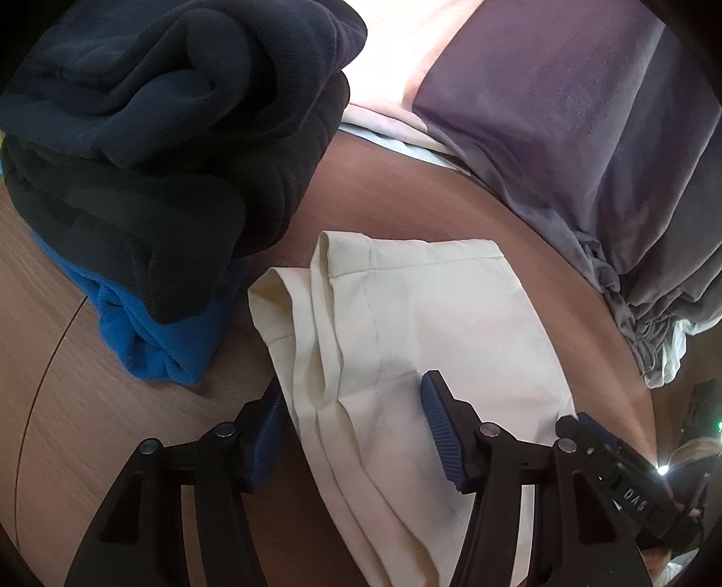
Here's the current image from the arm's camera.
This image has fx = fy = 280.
What's the camera's distance to the spot at pixel (376, 337)? Report lengths in cm. No need to be exact.
12 cm
how far away is the spot at pixel (267, 430) from the spot at pixel (394, 155)
Report lengths in cm. No need to be exact.
32 cm
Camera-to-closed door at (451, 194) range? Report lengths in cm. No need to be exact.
not in the image
